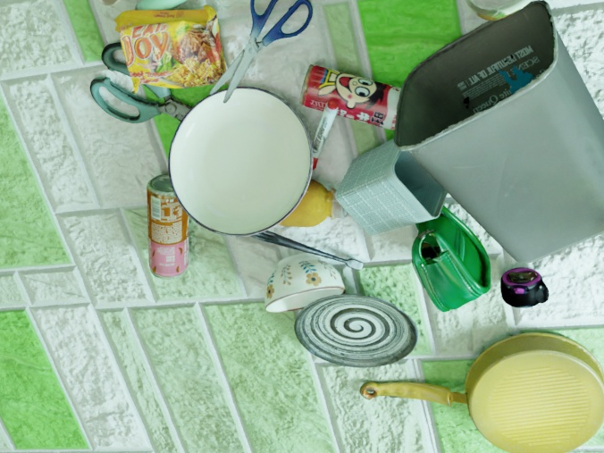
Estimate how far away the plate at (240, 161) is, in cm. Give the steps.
Opposite edges: (241, 86), (241, 235)
Physical size across the line of sight ≈ 19.2 cm
Size in pixels = 235 - 86 = 149 px
Focal length ≈ 820 px
Depth = focal length × physical size / size in pixels = 820 × 19.2 / 149 = 105.7 cm
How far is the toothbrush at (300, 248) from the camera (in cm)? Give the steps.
Opposite edges: (254, 234), (364, 266)
Physical size across the line of sight ≈ 15.5 cm
Size in pixels = √((364 - 254)² + (266 - 234)²) = 115 px
Depth = focal length × physical size / size in pixels = 820 × 15.5 / 115 = 110.5 cm
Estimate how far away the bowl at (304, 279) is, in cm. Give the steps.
Opposite edges: (265, 307), (343, 278)
Physical size across the line of sight ≈ 11.5 cm
Size in pixels = √((343 - 265)² + (307 - 278)²) = 83 px
Depth = focal length × physical size / size in pixels = 820 × 11.5 / 83 = 113.6 cm
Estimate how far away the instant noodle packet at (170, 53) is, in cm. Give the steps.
Opposite edges: (120, 49), (223, 50)
Physical size across the line of sight ≈ 12.9 cm
Size in pixels = √((223 - 120)² + (50 - 49)²) = 103 px
Depth = focal length × physical size / size in pixels = 820 × 12.9 / 103 = 102.7 cm
